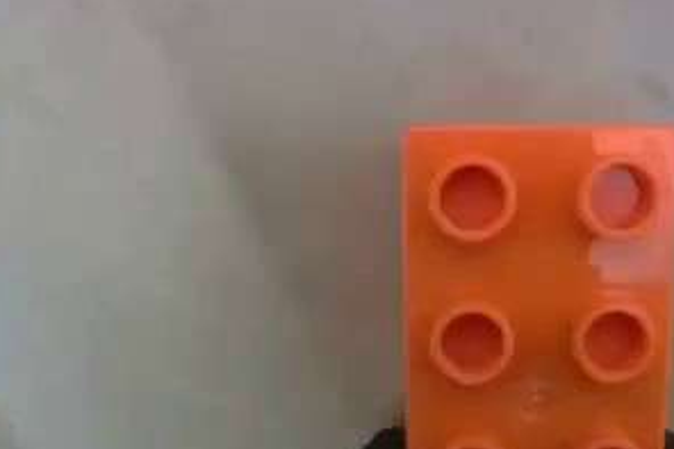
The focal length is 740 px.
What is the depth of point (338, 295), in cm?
10.3
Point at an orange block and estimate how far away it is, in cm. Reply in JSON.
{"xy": [540, 203], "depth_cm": 8.0}
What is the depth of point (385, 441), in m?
0.099
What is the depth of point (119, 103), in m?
0.095
